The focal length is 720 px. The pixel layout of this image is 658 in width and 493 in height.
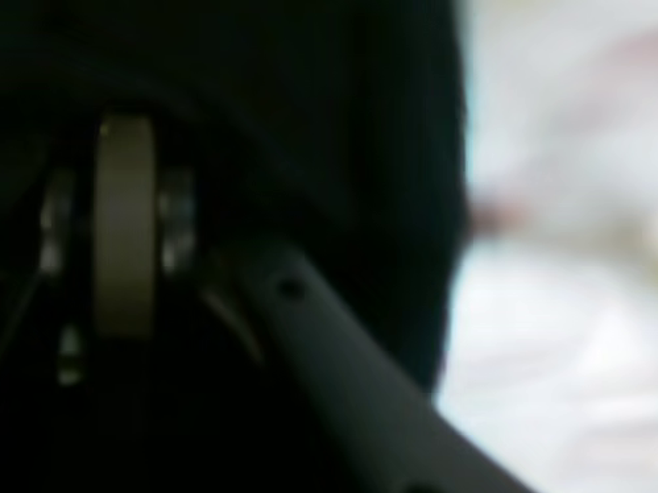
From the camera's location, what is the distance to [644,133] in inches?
4.19

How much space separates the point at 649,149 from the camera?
107 mm

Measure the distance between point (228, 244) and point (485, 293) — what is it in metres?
0.04

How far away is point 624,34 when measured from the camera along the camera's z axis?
0.10m

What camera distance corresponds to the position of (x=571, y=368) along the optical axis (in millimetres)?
119

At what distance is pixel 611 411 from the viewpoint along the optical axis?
12.2 centimetres

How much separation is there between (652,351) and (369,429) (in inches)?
2.59

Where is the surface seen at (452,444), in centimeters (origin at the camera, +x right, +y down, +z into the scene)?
(1.0, 1.7, 6.7)

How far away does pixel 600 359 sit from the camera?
11.8 centimetres

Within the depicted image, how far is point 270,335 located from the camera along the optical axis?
0.08 m

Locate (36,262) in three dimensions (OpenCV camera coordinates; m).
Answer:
(-0.035, 0.002, 0.083)

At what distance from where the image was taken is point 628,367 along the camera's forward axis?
0.391 ft

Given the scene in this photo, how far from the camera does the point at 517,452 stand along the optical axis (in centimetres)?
12.3

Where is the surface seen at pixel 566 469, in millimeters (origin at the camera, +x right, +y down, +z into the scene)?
(35, 34, 125)

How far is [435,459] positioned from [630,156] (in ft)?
0.20
